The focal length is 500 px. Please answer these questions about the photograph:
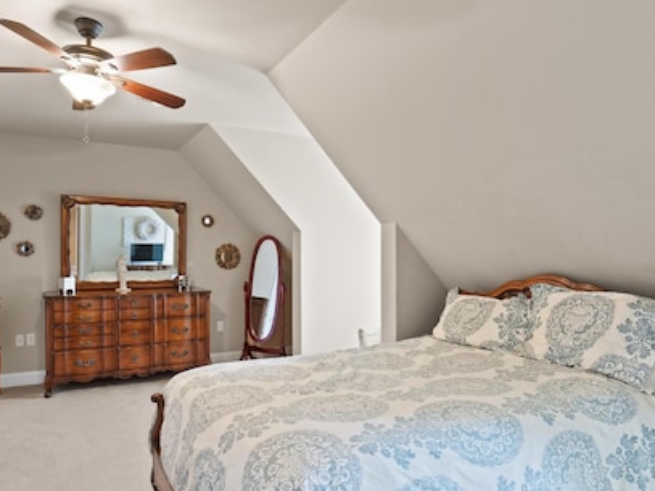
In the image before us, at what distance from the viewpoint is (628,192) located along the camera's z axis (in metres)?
2.29

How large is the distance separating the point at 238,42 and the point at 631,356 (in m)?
2.34

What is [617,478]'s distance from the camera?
1.83 metres

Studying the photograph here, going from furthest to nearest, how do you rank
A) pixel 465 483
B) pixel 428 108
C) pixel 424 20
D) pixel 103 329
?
pixel 103 329
pixel 428 108
pixel 424 20
pixel 465 483

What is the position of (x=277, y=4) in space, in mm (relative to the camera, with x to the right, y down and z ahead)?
(-226, -1057, 2191)

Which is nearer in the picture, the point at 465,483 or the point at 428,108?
the point at 465,483

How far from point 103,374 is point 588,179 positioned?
3964mm

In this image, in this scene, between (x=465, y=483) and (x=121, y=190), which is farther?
(x=121, y=190)

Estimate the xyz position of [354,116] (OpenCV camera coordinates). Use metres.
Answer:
(0.14, -0.73, 2.87)

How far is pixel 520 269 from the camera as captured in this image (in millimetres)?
3172

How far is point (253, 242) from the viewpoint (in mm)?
5547

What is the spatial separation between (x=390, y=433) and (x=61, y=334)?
3525mm

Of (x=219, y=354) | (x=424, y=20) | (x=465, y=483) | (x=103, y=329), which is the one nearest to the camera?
(x=465, y=483)

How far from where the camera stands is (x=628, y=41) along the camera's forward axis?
1764mm

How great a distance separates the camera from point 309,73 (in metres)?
2.76

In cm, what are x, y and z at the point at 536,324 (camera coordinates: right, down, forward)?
(108, 42, 271)

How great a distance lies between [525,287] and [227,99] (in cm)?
235

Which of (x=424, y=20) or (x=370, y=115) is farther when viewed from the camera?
(x=370, y=115)

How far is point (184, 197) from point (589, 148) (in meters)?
3.90

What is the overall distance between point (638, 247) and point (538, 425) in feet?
3.98

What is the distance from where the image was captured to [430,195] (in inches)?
122

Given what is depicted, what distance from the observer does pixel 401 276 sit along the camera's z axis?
144 inches

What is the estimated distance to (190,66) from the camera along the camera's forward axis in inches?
115
